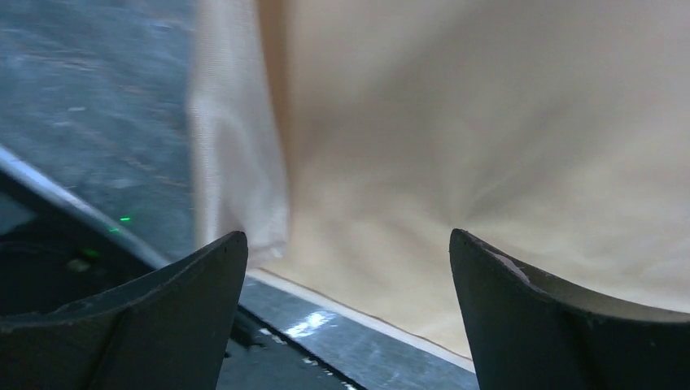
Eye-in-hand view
How far is the cloth at column 487, row 115 from where the fingertips are (mm)? A rough figure will do. 74 mm
